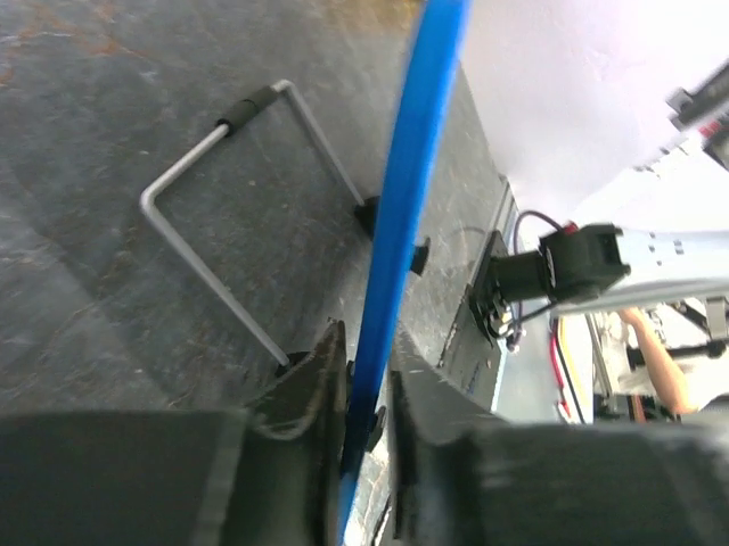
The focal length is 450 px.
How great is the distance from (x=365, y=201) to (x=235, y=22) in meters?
0.148

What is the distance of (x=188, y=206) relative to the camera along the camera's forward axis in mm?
206

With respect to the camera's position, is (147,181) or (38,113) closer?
(38,113)

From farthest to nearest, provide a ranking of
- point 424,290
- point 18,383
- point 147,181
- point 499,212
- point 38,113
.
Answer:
point 499,212
point 424,290
point 147,181
point 38,113
point 18,383

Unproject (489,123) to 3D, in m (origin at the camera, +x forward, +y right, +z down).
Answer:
(0.760, 0.201, -0.258)

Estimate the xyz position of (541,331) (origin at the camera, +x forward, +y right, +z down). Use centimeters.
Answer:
(81.7, 31.2, 10.6)

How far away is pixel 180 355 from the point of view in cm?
18.7

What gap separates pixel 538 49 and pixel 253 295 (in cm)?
65.8

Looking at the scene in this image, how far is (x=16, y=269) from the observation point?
5.64 inches

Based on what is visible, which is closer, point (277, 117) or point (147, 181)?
point (147, 181)

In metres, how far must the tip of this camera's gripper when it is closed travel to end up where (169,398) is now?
0.090

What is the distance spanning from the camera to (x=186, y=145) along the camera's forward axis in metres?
0.211

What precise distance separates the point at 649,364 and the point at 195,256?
5.111 ft

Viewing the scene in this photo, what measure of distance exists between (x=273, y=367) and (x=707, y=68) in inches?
29.19

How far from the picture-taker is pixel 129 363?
16.8 centimetres

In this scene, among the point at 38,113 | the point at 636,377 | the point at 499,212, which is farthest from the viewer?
the point at 636,377

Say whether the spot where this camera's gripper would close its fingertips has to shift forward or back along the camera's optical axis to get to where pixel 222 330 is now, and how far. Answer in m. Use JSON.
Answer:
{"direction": "forward", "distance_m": 0.059}

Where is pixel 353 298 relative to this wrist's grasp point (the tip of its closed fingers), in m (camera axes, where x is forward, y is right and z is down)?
(0.160, -0.010, -0.003)

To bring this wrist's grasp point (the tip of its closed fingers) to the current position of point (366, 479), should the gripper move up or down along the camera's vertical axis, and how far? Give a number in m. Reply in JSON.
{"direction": "down", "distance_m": 0.110}

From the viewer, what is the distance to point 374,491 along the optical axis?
28.5cm

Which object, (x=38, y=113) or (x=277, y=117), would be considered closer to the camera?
(x=38, y=113)

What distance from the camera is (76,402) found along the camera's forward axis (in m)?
0.151

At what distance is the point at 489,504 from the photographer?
35 mm

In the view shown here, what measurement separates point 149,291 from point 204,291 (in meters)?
0.027

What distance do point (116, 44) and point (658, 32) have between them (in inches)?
28.20

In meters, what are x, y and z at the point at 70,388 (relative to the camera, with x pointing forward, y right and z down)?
(0.150, -0.102, 0.039)

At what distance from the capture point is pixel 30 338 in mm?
143
